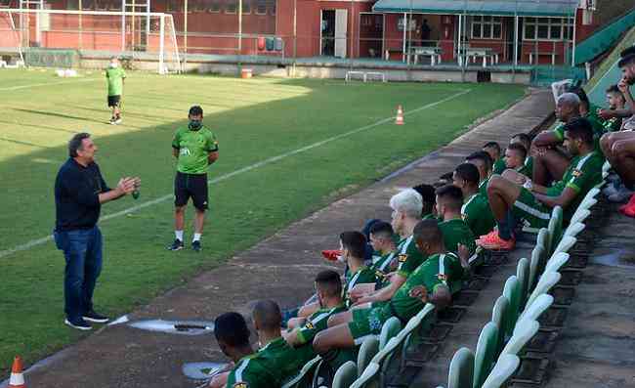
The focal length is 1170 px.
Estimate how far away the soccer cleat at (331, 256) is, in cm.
1203.1
